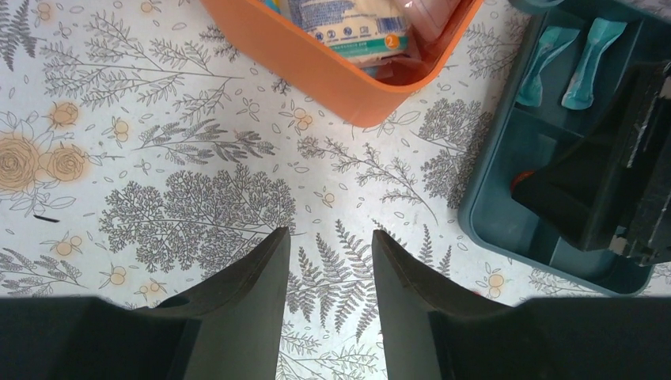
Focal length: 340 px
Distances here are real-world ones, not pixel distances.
spatial distance the spot at (162,289) to the spot at (268,97) - 7 inches
spatial distance the spot at (497,264) to the spot at (151,224) - 11 inches
spatial distance the spot at (247,284) to the spot at (325,215) - 8 inches
lens-to-spot at (268,97) distance - 11 inches
the spot at (151,224) depth - 11 inches
depth reading for the spot at (325,215) - 11 inches
depth reading for the spot at (162,289) - 11 inches
depth of the spot at (544,40) - 11 inches
